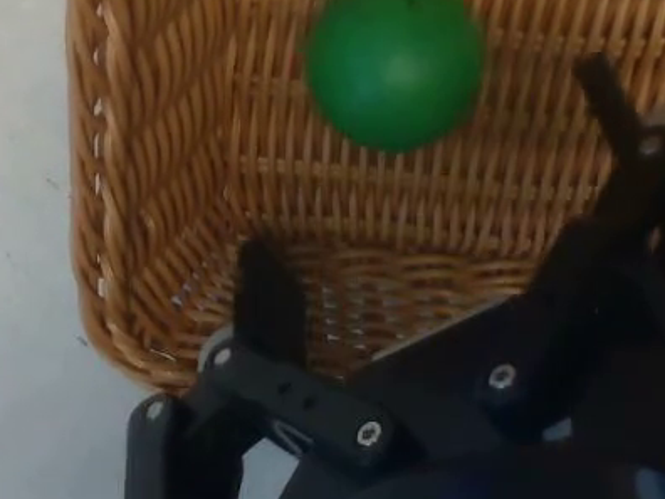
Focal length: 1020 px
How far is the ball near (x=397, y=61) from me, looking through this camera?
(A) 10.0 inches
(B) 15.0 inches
(A)
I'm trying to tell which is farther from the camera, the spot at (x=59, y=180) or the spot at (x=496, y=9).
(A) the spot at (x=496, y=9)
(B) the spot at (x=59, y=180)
(B)
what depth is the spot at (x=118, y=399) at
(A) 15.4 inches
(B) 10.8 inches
(A)
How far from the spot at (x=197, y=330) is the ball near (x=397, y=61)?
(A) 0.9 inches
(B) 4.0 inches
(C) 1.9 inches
(B)
